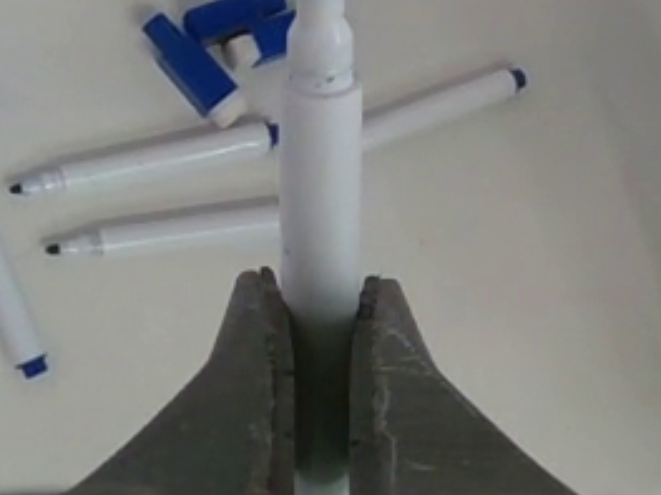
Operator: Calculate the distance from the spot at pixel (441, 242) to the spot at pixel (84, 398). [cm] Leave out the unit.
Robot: 12.8
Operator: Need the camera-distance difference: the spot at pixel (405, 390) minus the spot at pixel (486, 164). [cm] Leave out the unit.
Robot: -27.8
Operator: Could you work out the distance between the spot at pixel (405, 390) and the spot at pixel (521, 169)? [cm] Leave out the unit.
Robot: 29.2
